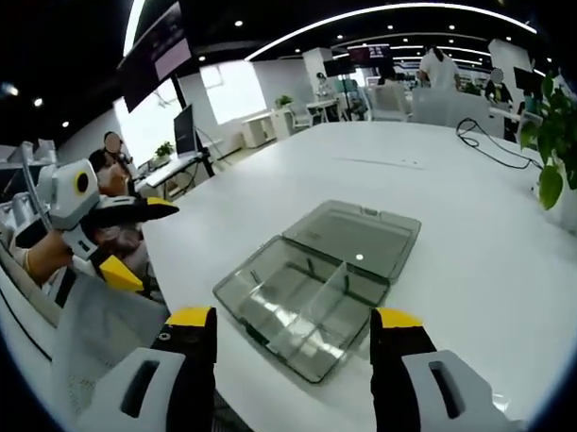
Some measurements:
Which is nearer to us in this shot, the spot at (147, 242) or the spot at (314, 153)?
spot at (147, 242)
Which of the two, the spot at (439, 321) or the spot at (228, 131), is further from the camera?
spot at (228, 131)
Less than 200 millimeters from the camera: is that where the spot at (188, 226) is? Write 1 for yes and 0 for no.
0
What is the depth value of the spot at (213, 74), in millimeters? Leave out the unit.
3942
